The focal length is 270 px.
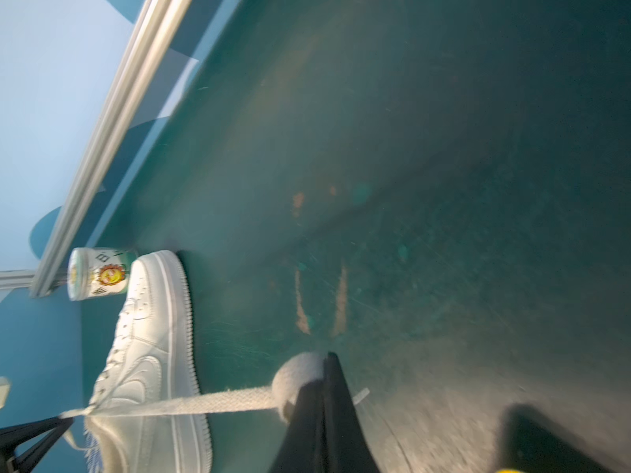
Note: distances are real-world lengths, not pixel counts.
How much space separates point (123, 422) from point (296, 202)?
0.277 meters

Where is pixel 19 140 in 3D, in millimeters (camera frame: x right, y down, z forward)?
(-474, -143, 420)

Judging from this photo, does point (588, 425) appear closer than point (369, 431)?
Yes

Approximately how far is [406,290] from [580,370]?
90 mm

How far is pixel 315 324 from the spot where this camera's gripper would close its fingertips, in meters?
0.144

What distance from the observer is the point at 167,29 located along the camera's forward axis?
30.5cm

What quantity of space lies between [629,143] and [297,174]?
0.215 meters

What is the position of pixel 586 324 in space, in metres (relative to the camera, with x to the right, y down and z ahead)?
(0.134, 0.041, 0.133)

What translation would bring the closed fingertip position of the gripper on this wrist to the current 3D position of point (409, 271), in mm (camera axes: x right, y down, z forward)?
(66, -21, 89)

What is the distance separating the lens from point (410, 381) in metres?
0.187

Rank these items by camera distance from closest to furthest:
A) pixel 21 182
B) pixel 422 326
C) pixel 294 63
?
1. pixel 422 326
2. pixel 294 63
3. pixel 21 182

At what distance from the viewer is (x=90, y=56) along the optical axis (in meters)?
0.347

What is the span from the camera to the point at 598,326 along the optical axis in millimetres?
130

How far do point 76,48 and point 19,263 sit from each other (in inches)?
25.68

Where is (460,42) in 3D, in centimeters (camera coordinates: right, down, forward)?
(9.6, -12.0, 16.6)

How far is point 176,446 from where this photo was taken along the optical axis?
12.13 inches

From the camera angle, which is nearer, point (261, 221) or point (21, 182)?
point (261, 221)

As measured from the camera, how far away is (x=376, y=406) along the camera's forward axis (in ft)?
0.665

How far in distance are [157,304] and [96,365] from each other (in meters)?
0.475

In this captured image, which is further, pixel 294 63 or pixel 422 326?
pixel 294 63

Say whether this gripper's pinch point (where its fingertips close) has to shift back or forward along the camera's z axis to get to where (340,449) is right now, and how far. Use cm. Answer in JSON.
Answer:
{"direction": "back", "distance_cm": 3.6}

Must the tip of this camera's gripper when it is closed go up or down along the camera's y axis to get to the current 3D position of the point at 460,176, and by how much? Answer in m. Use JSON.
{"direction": "up", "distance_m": 0.079}

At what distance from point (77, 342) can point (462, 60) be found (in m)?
1.033

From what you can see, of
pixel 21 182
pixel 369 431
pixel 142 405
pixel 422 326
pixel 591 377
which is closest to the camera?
pixel 591 377

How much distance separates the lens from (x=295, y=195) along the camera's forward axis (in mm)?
256

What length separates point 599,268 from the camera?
0.424 ft

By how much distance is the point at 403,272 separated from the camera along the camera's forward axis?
190 millimetres
